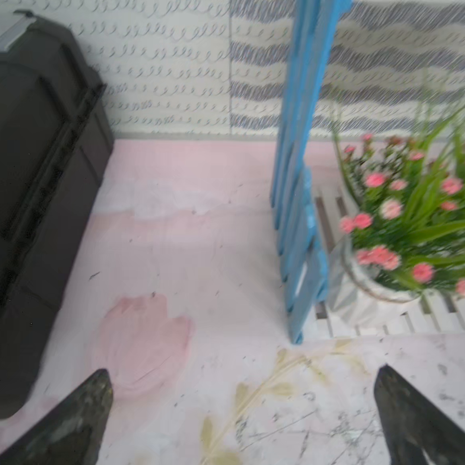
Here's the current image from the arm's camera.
Question: Going 10 cm along the direction the fingers point: short of the blue-framed white slatted rack at (443,313) still? Yes or no?
Answer: yes

Question: From the jaws, how far left or right is the blue-framed white slatted rack at (443,313)? Use a full sentence.
Answer: The sideways correction needed to align the end effector with the blue-framed white slatted rack at (443,313) is 23.5 cm to the right.

